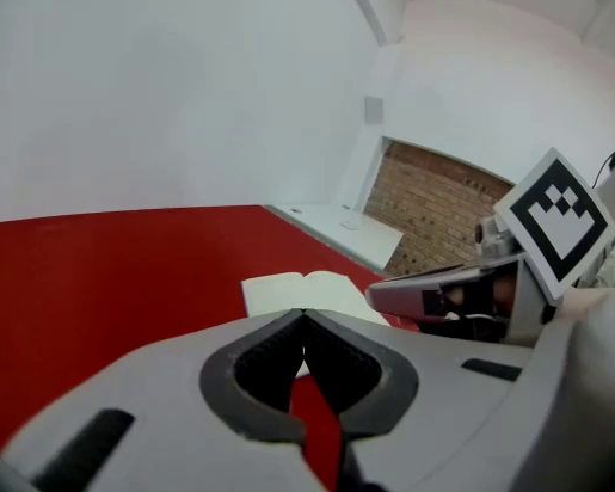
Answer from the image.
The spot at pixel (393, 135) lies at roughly 121 centimetres from the camera.
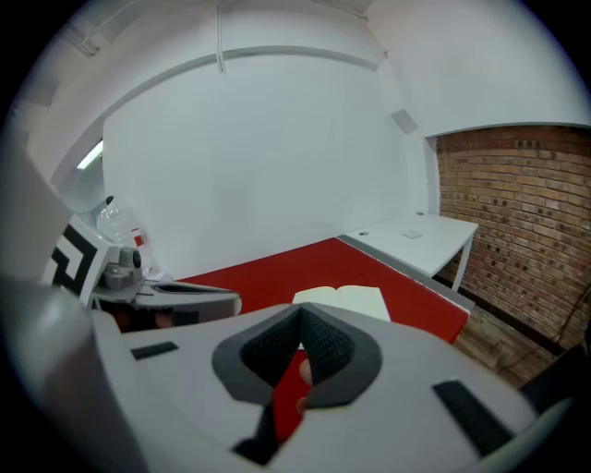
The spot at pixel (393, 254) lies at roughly 58 centimetres from the camera.
